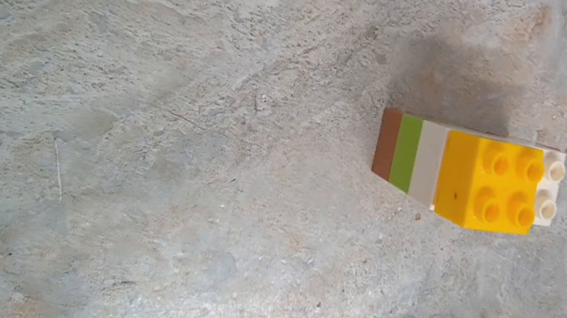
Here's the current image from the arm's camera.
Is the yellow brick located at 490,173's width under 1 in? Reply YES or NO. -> NO.
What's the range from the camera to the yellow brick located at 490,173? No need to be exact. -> 7 in.
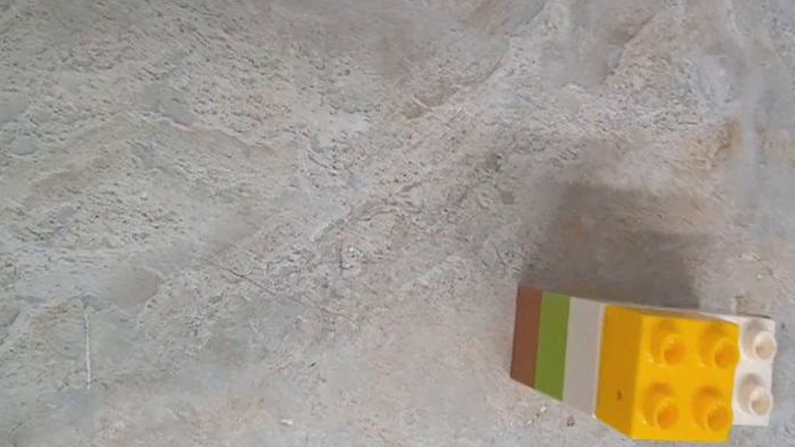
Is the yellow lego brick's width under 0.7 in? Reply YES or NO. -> NO.
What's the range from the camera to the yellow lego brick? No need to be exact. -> 8 in.
